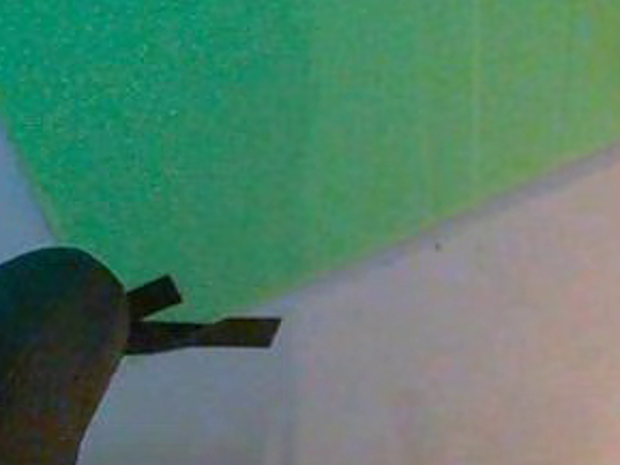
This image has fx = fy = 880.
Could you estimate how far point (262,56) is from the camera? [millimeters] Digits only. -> 283
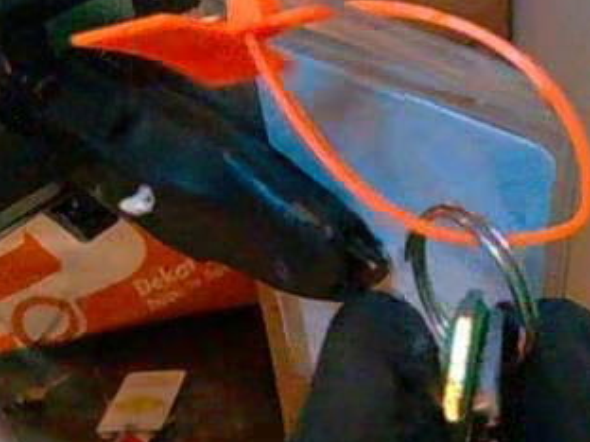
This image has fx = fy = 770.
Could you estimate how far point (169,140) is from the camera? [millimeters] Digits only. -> 124
